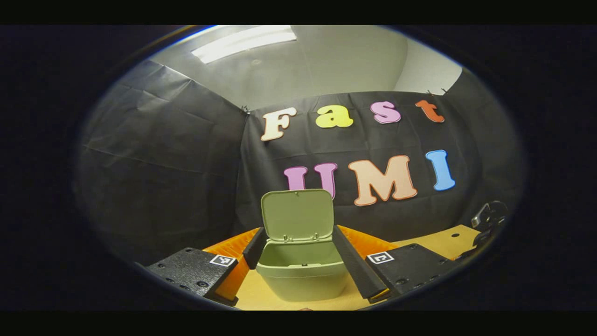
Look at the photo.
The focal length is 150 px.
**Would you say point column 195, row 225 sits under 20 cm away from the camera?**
no

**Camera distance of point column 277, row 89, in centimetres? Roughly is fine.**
roughly 140 cm

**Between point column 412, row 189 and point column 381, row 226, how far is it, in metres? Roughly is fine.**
roughly 0.28 m

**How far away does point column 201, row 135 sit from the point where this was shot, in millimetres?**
roughly 703 mm

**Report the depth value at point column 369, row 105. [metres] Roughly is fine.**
roughly 0.83 m

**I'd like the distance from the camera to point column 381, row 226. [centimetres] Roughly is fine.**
roughly 65 cm

